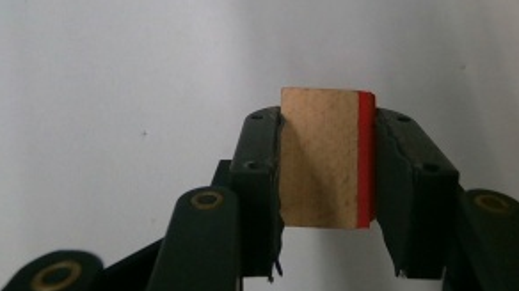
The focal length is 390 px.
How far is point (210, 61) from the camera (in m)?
0.153
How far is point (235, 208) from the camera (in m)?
0.063
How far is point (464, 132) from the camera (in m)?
0.147
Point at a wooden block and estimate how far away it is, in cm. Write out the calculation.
Pixel: (327, 114)
Endpoints: (325, 226), (327, 89)
Size in the image = √((327 - 325)² + (226 - 89)²) = 137 px
True size ≈ 2.9 cm
Depth = focal length · true size / size in the image = 390 · 2.9 / 137 = 8.3 cm
